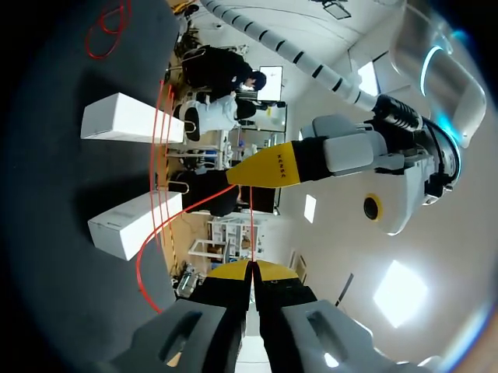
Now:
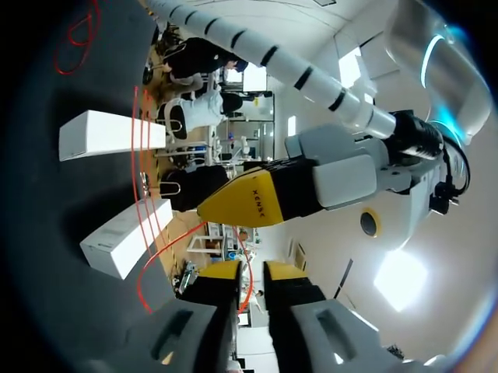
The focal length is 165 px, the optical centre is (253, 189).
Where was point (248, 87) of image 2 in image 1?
[262, 96]
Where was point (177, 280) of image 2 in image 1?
[175, 281]
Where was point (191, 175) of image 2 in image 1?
[200, 176]
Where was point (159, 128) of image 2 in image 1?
[178, 123]
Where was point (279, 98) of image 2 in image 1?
[292, 109]
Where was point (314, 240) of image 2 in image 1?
[317, 253]
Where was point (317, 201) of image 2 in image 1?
[327, 167]
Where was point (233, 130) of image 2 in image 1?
[244, 138]
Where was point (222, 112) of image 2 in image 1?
[235, 118]
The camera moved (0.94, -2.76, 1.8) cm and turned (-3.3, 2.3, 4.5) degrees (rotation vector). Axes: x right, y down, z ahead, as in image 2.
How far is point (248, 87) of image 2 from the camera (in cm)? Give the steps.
Same point in image 1: (262, 96)
Lens distortion: too large to triangulate
Depth by eye ≈ 204.1 cm
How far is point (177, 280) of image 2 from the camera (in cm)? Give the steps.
Same point in image 1: (175, 281)
Lens distortion: too large to triangulate
Depth by eye ≈ 207.0 cm
